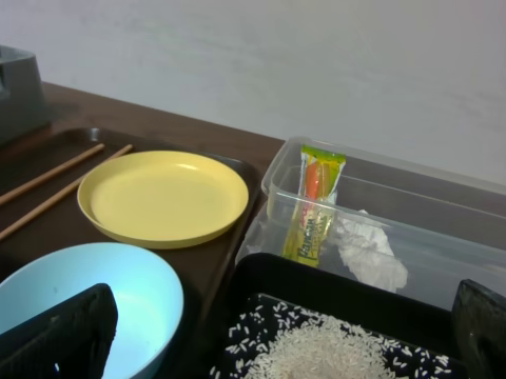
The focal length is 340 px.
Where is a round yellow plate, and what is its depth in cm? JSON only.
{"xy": [164, 198], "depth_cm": 40.4}
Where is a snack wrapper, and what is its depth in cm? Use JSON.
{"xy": [324, 163], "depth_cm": 35.6}
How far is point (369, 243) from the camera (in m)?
0.317
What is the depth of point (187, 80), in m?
0.615
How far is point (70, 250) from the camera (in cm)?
25.0
